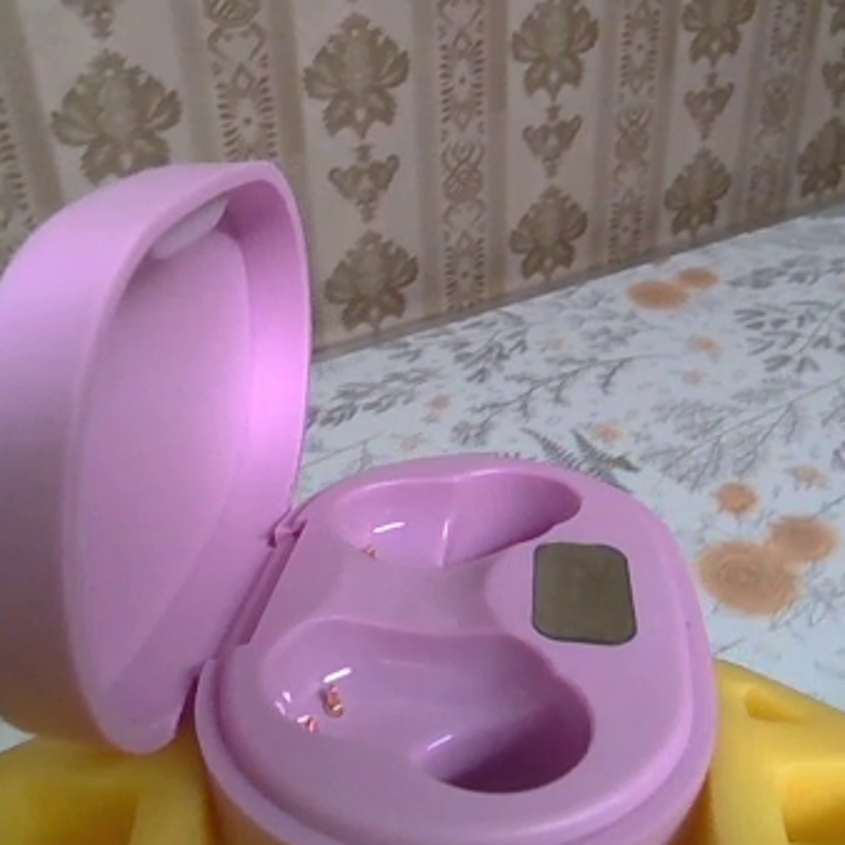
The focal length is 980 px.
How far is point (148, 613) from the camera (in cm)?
8.0
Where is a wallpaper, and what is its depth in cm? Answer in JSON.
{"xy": [553, 23], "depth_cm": 62.6}
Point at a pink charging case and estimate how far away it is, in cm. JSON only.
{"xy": [441, 663], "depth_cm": 7.7}
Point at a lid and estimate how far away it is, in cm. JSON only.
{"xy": [131, 401], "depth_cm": 8.3}
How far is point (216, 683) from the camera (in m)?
0.075
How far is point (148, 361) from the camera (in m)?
0.085
